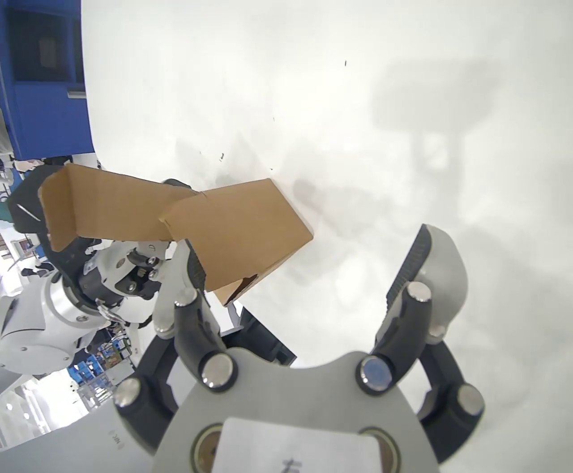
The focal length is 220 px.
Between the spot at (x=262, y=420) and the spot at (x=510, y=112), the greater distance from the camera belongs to the spot at (x=510, y=112).
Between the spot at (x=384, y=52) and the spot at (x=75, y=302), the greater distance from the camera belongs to the spot at (x=75, y=302).
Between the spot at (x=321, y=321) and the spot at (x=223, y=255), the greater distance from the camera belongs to the spot at (x=321, y=321).
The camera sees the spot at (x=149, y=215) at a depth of 6.2 inches.
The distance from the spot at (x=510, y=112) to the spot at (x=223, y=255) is 8.0 inches.
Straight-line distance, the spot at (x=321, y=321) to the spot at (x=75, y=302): 10.6 inches.
